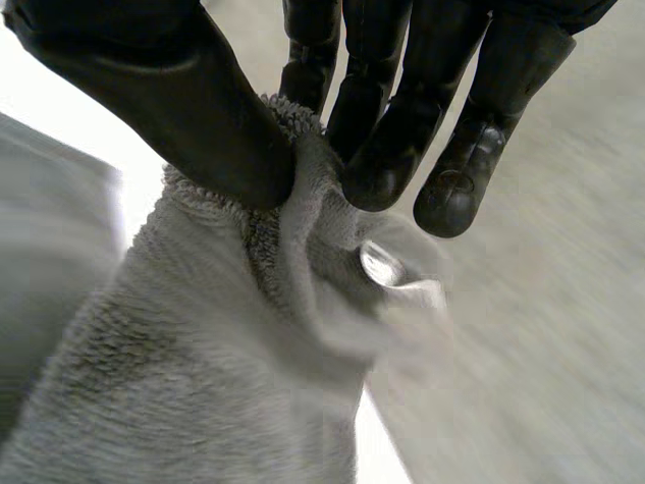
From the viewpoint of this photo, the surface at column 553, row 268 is 50 cm away.
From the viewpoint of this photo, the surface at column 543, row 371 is 49 cm away.
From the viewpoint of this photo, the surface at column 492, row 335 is 52 cm away.
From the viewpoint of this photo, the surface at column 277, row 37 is 70 cm away.
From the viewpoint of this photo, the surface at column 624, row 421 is 46 cm away.
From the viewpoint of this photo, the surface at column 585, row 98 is 49 cm away.
